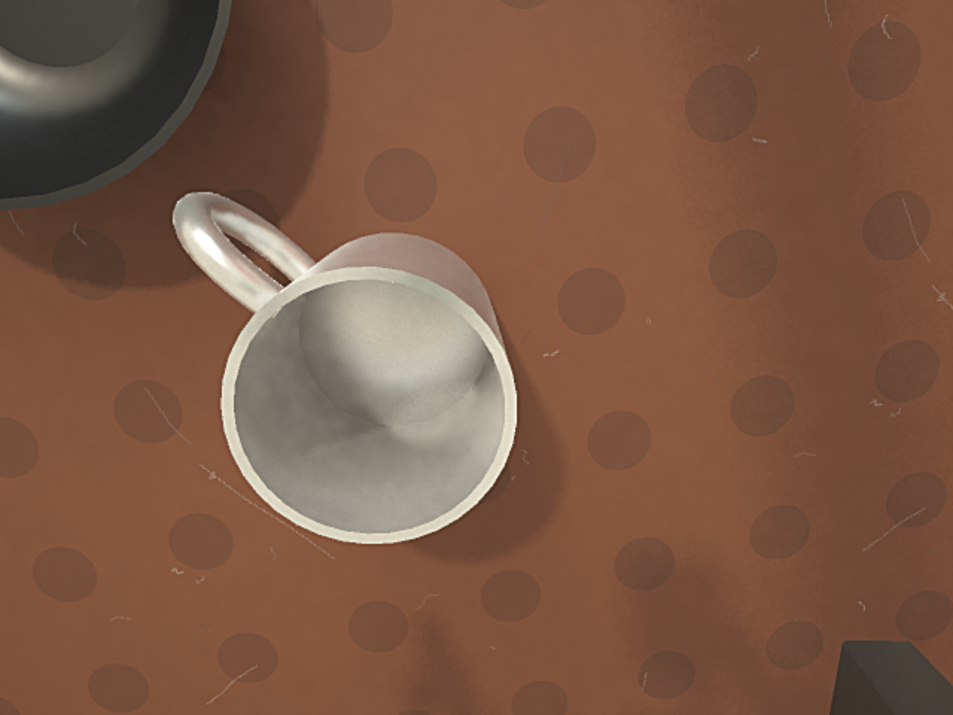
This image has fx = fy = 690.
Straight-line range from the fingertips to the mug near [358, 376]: 17 cm.
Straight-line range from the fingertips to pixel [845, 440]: 24 cm.
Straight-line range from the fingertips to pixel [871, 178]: 24 cm.
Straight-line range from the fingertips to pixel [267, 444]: 12 cm.
